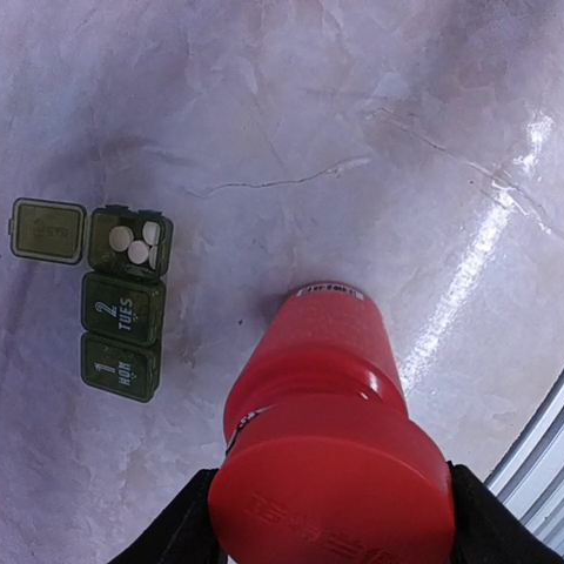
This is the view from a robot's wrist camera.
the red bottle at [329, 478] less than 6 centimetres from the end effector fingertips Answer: yes
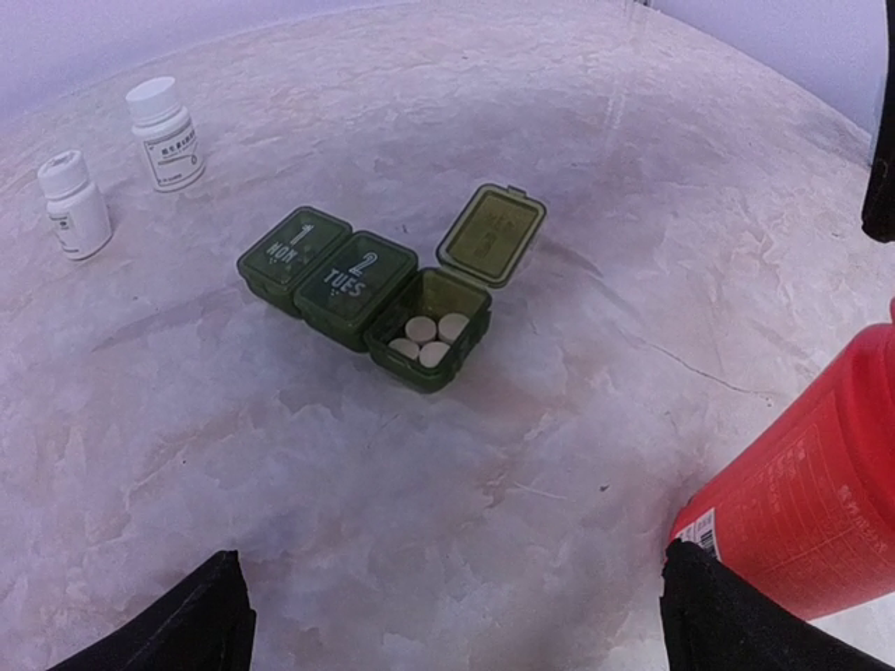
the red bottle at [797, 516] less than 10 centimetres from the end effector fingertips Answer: yes
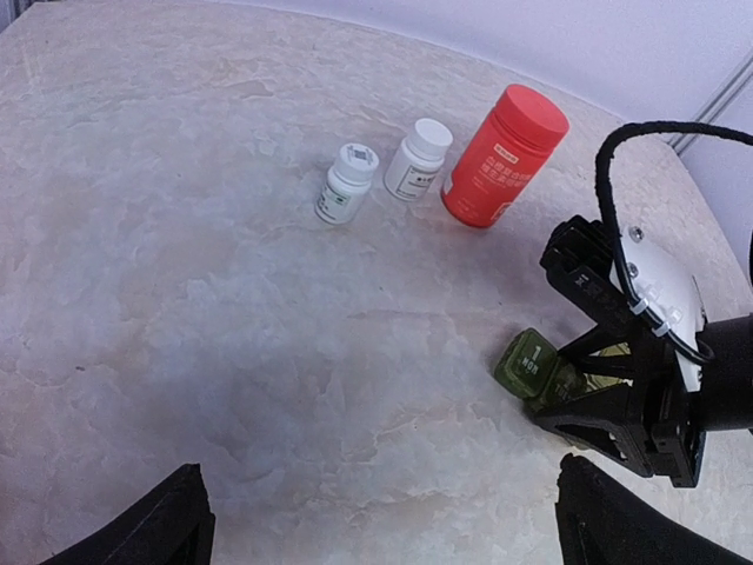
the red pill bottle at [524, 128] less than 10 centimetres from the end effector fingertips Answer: no
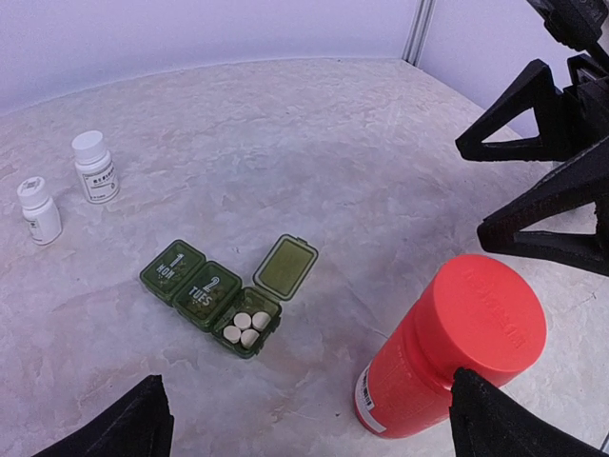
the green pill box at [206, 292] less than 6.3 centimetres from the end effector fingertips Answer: no
